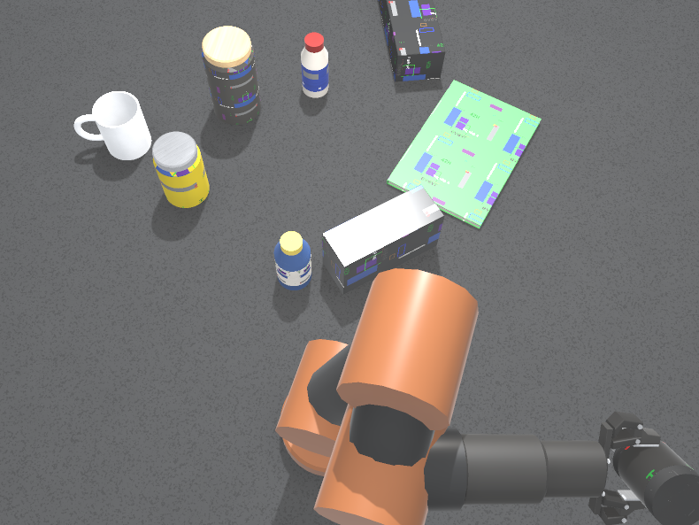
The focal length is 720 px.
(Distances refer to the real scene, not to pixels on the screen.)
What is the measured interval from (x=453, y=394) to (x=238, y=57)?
2.150ft

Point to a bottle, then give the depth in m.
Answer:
(662, 483), 0.647 m

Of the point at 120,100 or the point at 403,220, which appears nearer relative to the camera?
the point at 403,220

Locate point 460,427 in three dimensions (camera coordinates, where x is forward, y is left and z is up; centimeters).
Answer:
(96.0, -14.7, -21.8)

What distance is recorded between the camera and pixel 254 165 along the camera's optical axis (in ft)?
3.75

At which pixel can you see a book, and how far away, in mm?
(465, 152), 1150 mm

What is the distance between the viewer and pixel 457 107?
1.19 m

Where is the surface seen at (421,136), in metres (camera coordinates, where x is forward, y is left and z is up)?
(1.163, -0.116, 0.202)

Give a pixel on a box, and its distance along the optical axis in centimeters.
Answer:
(381, 238), 98.7 centimeters

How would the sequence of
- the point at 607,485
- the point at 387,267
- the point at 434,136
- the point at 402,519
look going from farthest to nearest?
the point at 434,136, the point at 387,267, the point at 607,485, the point at 402,519

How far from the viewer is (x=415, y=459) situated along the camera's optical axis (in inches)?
25.09

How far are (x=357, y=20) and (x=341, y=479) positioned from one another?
901 mm

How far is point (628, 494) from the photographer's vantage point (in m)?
0.71

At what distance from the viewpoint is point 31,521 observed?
2.933ft

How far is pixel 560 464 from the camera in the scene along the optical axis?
67.5 cm

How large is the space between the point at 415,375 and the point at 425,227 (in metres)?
0.45

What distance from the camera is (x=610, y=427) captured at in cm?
68.9

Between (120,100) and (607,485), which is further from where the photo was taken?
(120,100)

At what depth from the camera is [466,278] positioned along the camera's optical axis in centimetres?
106.0

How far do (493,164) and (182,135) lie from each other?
0.48m
